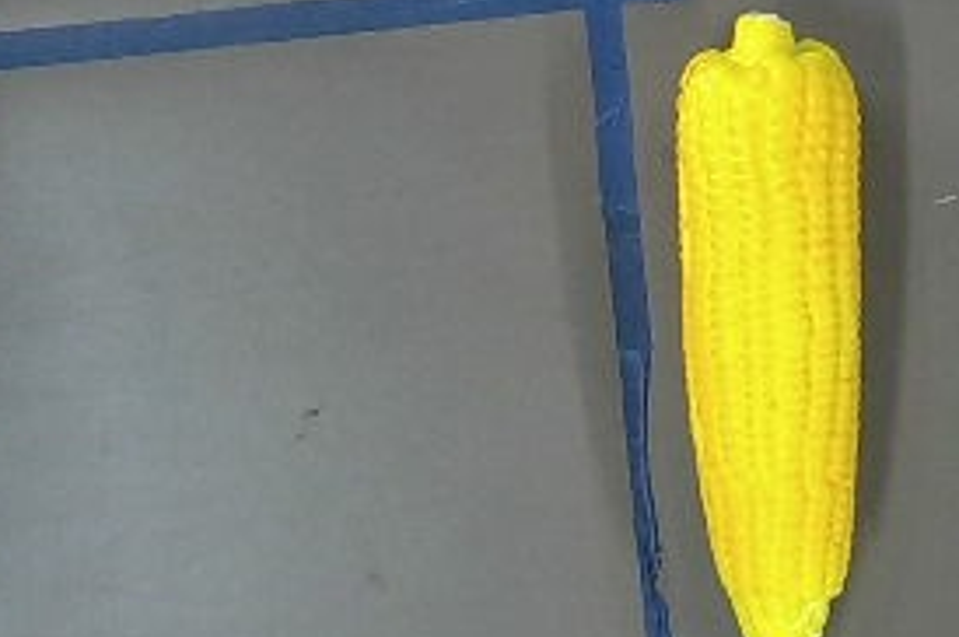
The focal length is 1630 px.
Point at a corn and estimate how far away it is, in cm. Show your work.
Location: (764, 110)
Edge pixels: (684, 355), (859, 355)
Size in pixels = 859 - 684 = 175 px
Actual size: about 4.6 cm
Depth = focal length * actual size / size in pixels = 1630 * 4.6 / 175 = 42.8 cm
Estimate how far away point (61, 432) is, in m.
0.46
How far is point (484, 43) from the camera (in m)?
0.45
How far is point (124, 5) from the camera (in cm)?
43.8
